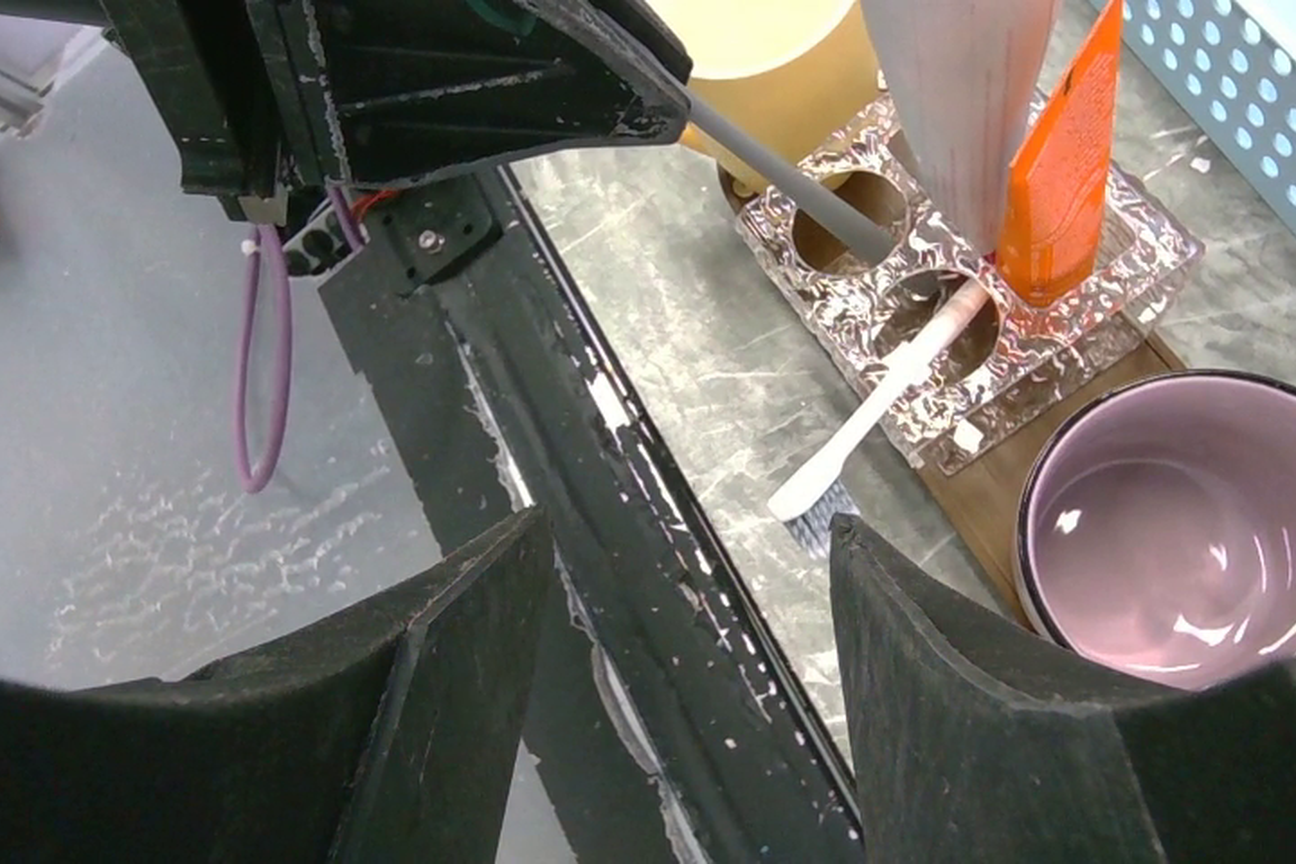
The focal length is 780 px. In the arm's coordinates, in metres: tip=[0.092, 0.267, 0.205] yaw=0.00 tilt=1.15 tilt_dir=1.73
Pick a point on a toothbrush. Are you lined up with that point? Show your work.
Toothbrush: pixel (810, 495)
Going straight down, the gripper lands at: (860, 581)
Gap right in the picture ~ 0.019 m (measured parallel to the ground, though from here the point appears left of the landing spot)
Gap up in the picture ~ 0.008 m
Picture right, in the arm's axes = (cos(yaw), sin(yaw)) = (cos(0.00), sin(0.00)) = (1.000, 0.000)
Picture up, in the arm's axes = (-sin(yaw), cos(yaw)) = (0.000, 1.000)
Move = gap right * picture right + gap up * picture up = 0.019 * (1.000, 0.000) + 0.008 * (0.000, 1.000) = (0.019, 0.008) m
Goal = tip + move = (0.092, 0.267) + (0.019, 0.008) = (0.111, 0.275) m
Length of the move = sqrt(0.019**2 + 0.008**2) = 0.021 m
Lined up (within 0.02 m)? 0.021 >= 0.02, so no
